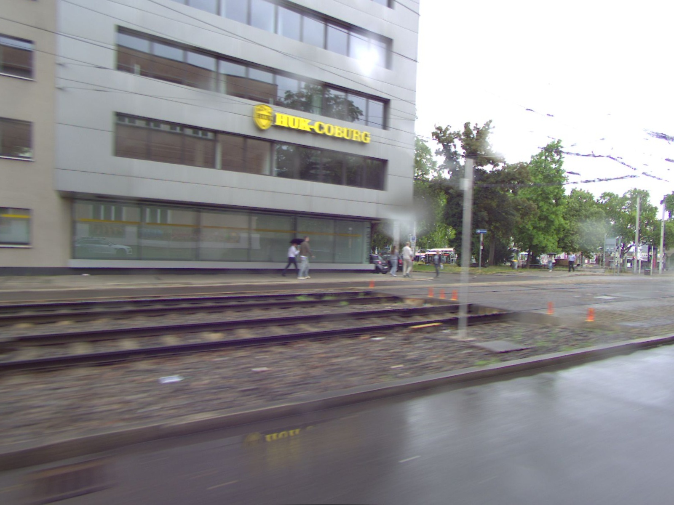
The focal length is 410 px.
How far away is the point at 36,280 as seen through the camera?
14224 mm

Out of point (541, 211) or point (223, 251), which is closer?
point (223, 251)

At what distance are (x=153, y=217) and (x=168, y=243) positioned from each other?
1270mm

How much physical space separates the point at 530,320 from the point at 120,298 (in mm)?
9874

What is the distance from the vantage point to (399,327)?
799 centimetres

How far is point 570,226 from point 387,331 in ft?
181

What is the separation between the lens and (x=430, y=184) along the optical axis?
4273cm

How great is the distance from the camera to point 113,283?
14.4m

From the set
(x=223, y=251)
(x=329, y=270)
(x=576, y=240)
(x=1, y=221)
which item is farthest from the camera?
(x=576, y=240)

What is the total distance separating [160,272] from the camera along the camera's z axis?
18092mm

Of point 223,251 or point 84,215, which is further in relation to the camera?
point 223,251

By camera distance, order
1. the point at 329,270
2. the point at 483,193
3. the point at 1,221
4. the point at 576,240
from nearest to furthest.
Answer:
1. the point at 1,221
2. the point at 329,270
3. the point at 483,193
4. the point at 576,240

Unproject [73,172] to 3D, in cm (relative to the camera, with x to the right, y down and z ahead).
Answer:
(-928, -270, 1449)

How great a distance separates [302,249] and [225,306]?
990cm

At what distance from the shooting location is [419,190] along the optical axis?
4348 centimetres

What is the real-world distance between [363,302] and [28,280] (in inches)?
455

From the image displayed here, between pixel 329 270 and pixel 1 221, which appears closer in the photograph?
pixel 1 221

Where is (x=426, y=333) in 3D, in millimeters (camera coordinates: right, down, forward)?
(1566, 1368, 7278)

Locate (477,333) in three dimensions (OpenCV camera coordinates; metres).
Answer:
(2.54, 1.41, 7.57)

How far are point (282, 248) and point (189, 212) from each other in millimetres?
5048

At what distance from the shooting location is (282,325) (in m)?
8.07

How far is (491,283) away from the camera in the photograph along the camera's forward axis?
736 inches

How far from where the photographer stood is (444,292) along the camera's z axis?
13.8 meters
